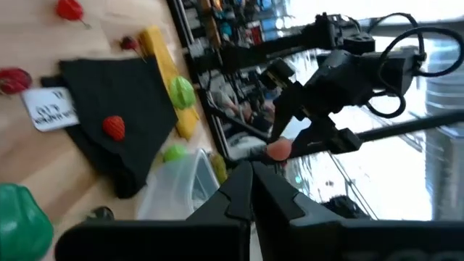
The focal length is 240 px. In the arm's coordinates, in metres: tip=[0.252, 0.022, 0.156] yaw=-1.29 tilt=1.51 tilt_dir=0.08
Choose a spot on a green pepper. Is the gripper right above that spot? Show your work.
Green pepper: pixel (26, 228)
Where the gripper would land: (11, 226)
Offset right in the picture: about 0.007 m
Offset up in the picture: about 0.003 m
Picture right, in the arm's axes = (cos(yaw), sin(yaw)) = (cos(-1.29), sin(-1.29)) = (0.277, -0.961)
Picture up, in the arm's axes = (-sin(yaw), cos(yaw)) = (0.961, 0.277)
Move = offset right * picture right + offset up * picture up = 0.007 * (0.277, -0.961) + 0.003 * (0.961, 0.277) = (0.005, -0.006) m
New position = tip + move = (0.252, 0.022) + (0.005, -0.006) = (0.257, 0.016) m
Length of the move = sqrt(0.005^2 + (-0.006)^2) = 0.008 m
Lined up (within 0.02 m)? 0.008 < 0.02, so yes
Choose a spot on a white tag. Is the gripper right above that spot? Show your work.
White tag: pixel (47, 101)
Where the gripper would land: (11, 226)
Offset right in the picture: about -0.038 m, after correcting for the viewing angle (in raw pixels, the point is right of the landing spot)
Offset up in the picture: about 0.111 m
Picture right, in the arm's axes = (cos(yaw), sin(yaw)) = (cos(-1.29), sin(-1.29)) = (0.277, -0.961)
Picture up, in the arm's axes = (-sin(yaw), cos(yaw)) = (0.961, 0.277)
Move = offset right * picture right + offset up * picture up = -0.038 * (0.277, -0.961) + 0.111 * (0.961, 0.277) = (0.096, 0.067) m
New position = tip + move = (0.252, 0.022) + (0.096, 0.067) = (0.348, 0.089) m
Length of the move = sqrt(0.096^2 + 0.067^2) = 0.117 m
Lined up (within 0.02 m)? 0.117 >= 0.02, so no
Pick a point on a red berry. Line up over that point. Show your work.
Red berry: pixel (113, 122)
Where the gripper would land: (11, 226)
Offset right in the picture: about 0.015 m
Offset up in the picture: about 0.154 m
Picture right, in the arm's axes = (cos(yaw), sin(yaw)) = (cos(-1.29), sin(-1.29)) = (0.277, -0.961)
Picture up, in the arm's axes = (-sin(yaw), cos(yaw)) = (0.961, 0.277)
Move = offset right * picture right + offset up * picture up = 0.015 * (0.277, -0.961) + 0.154 * (0.961, 0.277) = (0.152, 0.028) m
New position = tip + move = (0.252, 0.022) + (0.152, 0.028) = (0.404, 0.050) m
Length of the move = sqrt(0.152^2 + 0.028^2) = 0.155 m
Lined up before the move (within 0.02 m)? 0.155 >= 0.02, so no
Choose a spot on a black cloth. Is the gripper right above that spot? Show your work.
Black cloth: pixel (117, 87)
Where the gripper would land: (11, 226)
Offset right in the picture: about -0.008 m, after correcting for the viewing angle (in raw pixels, the point is right of the landing spot)
Offset up in the picture: about 0.216 m
Picture right, in the arm's axes = (cos(yaw), sin(yaw)) = (cos(-1.29), sin(-1.29)) = (0.277, -0.961)
Picture up, in the arm's axes = (-sin(yaw), cos(yaw)) = (0.961, 0.277)
Move = offset right * picture right + offset up * picture up = -0.008 * (0.277, -0.961) + 0.216 * (0.961, 0.277) = (0.205, 0.068) m
New position = tip + move = (0.252, 0.022) + (0.205, 0.068) = (0.457, 0.090) m
Length of the move = sqrt(0.205^2 + 0.068^2) = 0.216 m
Lined up (within 0.02 m)? 0.216 >= 0.02, so no
